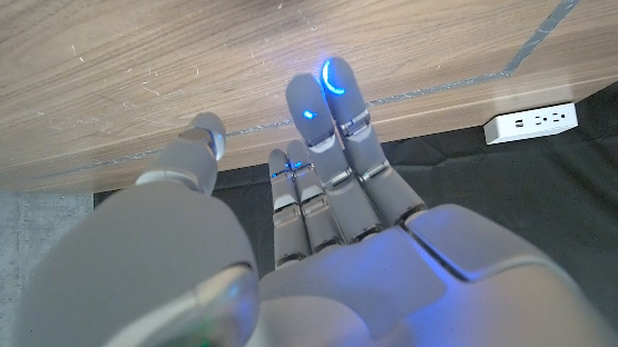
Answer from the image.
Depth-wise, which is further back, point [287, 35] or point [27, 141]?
point [27, 141]

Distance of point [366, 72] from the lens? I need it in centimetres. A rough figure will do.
roughly 31 centimeters

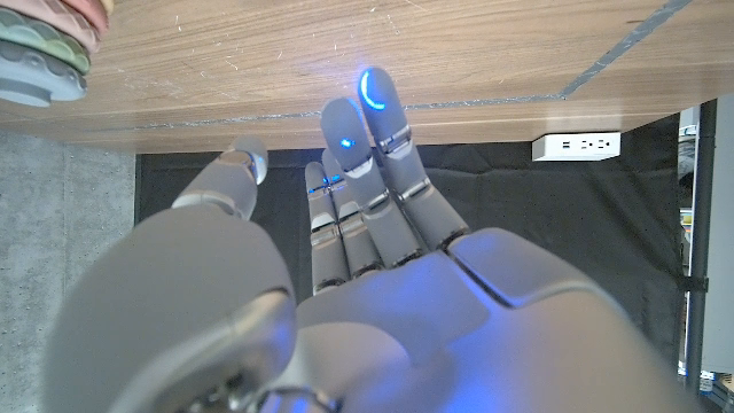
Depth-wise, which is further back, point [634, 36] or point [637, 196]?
point [637, 196]

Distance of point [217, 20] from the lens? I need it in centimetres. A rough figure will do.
roughly 24 centimeters

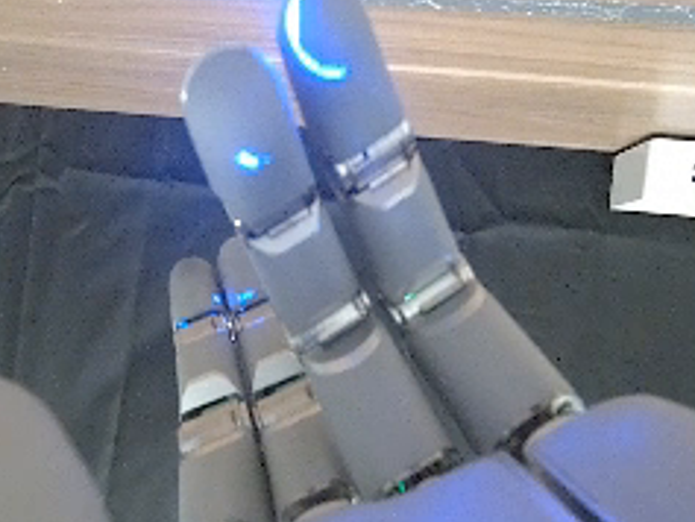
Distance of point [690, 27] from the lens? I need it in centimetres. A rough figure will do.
roughly 34 centimeters

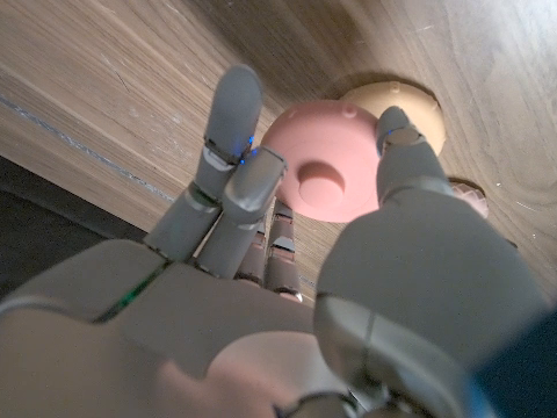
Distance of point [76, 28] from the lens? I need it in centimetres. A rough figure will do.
roughly 22 centimeters

